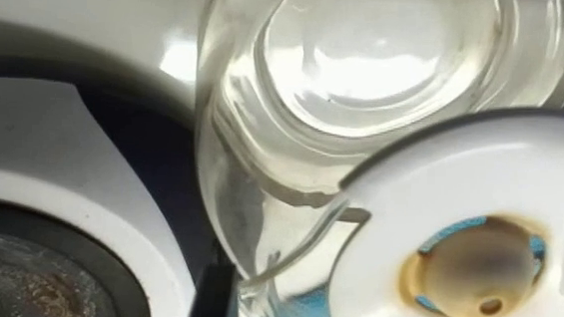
**Question:** What's the distance to the point at x=464, y=199 from the camera position? Tell me briefly.
**Answer:** Maybe 17.3 centimetres.

**Question:** The point at x=36, y=263 and the point at x=477, y=221: which is further from the camera? Answer in a sentence.
**Answer:** The point at x=36, y=263 is the farther one.

**Question:** How far does the point at x=478, y=55 lie from the point of view of this shot? Tell me briefly.
**Answer:** Estimated at 30.4 centimetres.

**Question:** Can you tell if the point at x=459, y=176 is closer to the camera than the point at x=369, y=11?
**Answer:** yes

**Question:** What's the distance from my viewpoint to the point at x=481, y=88? Answer in a sentence.
**Answer:** It's roughly 30.3 centimetres from the lens.

**Question:** Find the distance between the point at x=477, y=221 and the point at x=478, y=55. Tell me briefly.
**Answer:** Close to 14.1 centimetres.

**Question:** Kindly provide the distance between the point at x=369, y=11 and the point at x=36, y=263. Tell me briefly.
**Answer:** Estimated: 16.3 centimetres.

